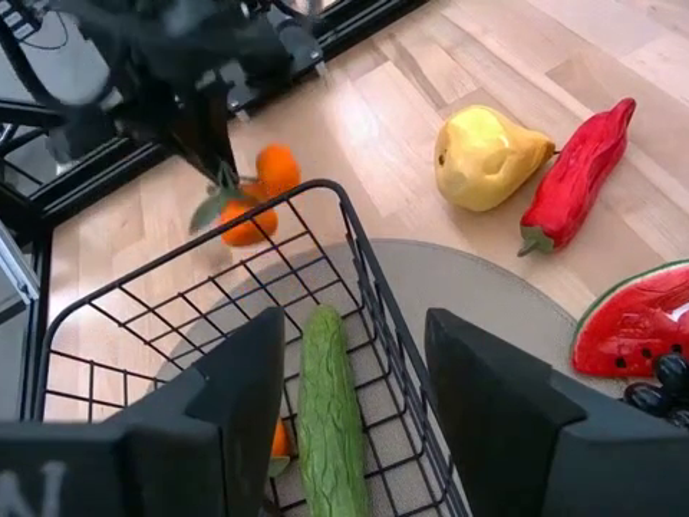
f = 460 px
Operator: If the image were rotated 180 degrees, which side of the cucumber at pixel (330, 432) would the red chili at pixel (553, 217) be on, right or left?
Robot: Left
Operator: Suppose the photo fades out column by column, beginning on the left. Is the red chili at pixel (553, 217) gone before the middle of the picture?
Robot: No
